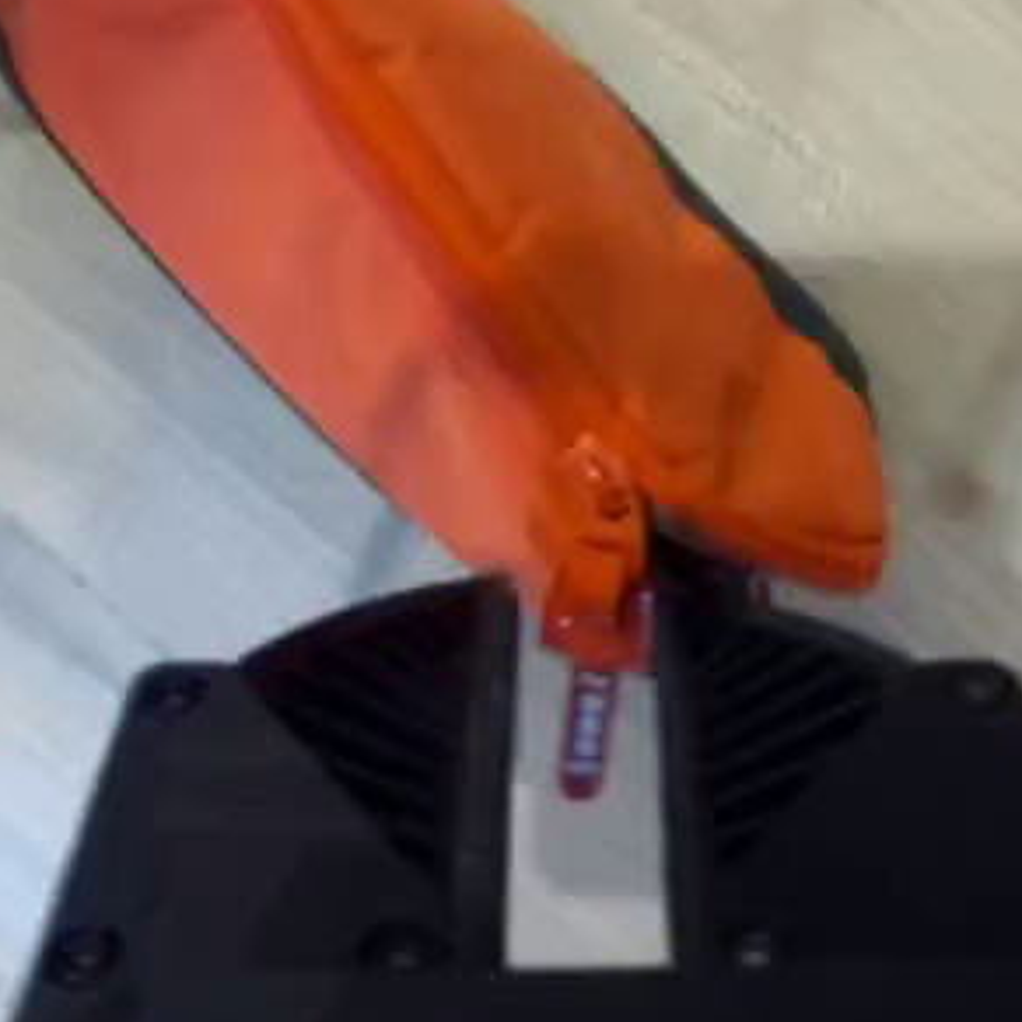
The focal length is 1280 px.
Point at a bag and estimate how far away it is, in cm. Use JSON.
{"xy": [386, 183], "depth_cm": 20.6}
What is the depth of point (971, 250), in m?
0.270
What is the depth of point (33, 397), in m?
0.304
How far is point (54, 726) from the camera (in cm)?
31.4
